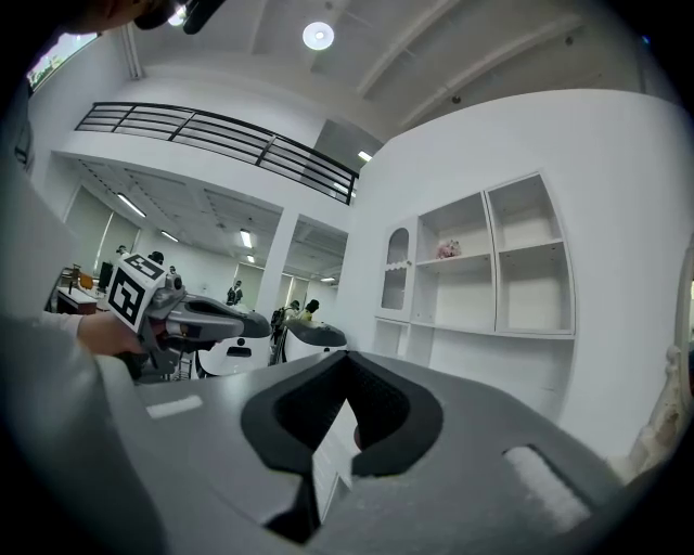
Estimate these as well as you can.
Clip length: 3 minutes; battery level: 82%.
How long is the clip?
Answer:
3 minutes.
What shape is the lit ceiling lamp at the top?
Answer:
The lit ceiling lamp is round.
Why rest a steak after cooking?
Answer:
Resting helps the meat keep its juices when it is cut.
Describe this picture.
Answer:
A fisheye view from a gripper shows a bright white room with an empty-looking shelf unit, an upper balcony, and a hand holding a grey device with black-and-white markers.
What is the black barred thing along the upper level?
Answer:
A balcony railing.
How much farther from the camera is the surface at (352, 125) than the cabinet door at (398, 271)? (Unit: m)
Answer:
Approx. 1.75 meters
